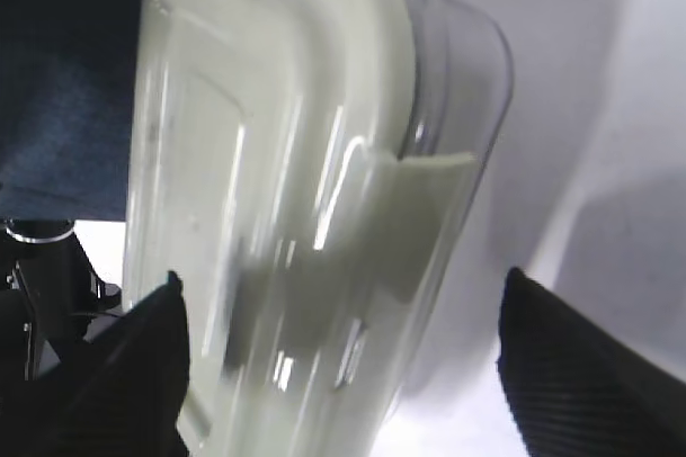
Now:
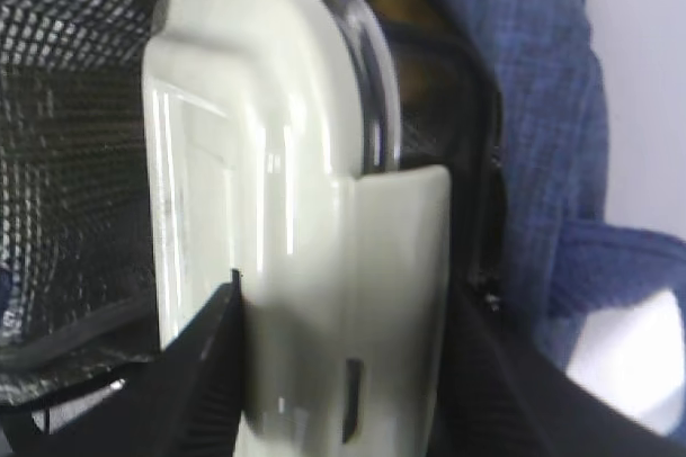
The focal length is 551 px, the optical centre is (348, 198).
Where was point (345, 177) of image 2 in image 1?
moved
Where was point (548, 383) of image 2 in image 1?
on the gripper
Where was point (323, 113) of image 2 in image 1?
moved
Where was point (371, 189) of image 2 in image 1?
moved
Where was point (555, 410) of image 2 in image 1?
on the gripper
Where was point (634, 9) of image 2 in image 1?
out of view
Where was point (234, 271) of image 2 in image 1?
moved
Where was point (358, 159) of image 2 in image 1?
moved
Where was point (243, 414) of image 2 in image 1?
on the gripper
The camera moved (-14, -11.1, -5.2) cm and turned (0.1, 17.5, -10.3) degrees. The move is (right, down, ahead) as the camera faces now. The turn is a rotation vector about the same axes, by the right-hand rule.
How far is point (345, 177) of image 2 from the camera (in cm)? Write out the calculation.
Match in image 1: it moved, so can't triangulate
Depth ≈ 8.4 cm
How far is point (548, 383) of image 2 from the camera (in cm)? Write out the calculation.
Match in image 1: it moves with the camera, so can't triangulate
Depth ≈ 7.9 cm
